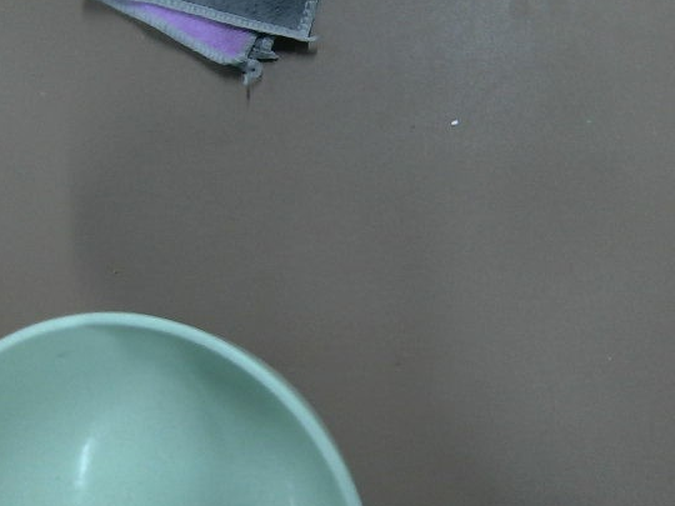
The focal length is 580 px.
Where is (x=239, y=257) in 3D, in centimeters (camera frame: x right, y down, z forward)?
(-5.2, 0.3, 30.2)

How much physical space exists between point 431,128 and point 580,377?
0.458 ft

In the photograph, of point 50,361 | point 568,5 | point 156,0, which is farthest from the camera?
point 156,0

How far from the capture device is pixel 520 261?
0.926 feet

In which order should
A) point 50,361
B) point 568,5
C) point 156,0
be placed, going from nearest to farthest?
1. point 50,361
2. point 568,5
3. point 156,0

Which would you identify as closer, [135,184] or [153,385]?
[153,385]

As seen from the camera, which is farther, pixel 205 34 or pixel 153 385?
pixel 205 34

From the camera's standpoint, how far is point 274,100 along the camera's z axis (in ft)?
0.978

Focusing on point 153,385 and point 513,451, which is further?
point 513,451

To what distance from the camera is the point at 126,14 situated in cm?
30.9

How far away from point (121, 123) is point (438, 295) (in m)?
0.192

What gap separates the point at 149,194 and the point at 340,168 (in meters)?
0.105

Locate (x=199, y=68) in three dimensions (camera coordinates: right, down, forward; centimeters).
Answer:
(-7.3, -9.8, 30.4)

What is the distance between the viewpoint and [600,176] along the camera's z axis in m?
0.277

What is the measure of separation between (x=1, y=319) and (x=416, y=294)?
23.3cm

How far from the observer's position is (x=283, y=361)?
29.9 centimetres

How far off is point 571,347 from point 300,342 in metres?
0.132

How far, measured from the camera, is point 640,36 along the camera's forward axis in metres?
0.274

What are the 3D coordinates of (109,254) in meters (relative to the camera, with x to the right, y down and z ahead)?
(-0.125, 0.001, 0.312)

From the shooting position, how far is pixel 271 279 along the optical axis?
29.9 centimetres

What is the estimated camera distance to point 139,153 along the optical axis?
1.013 ft

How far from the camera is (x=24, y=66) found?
1.042ft

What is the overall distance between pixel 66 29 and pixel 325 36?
0.145 m
